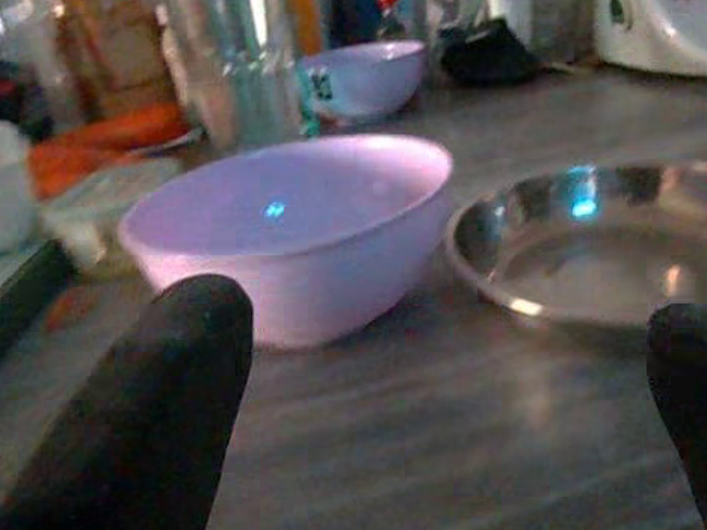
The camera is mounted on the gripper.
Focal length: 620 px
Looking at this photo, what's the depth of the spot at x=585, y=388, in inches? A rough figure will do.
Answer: 8 in
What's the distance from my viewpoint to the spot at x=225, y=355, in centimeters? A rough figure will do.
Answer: 9 cm
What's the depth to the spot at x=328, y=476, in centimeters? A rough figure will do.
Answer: 20 cm
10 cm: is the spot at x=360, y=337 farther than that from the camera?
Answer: Yes
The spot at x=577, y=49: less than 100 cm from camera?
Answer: Yes
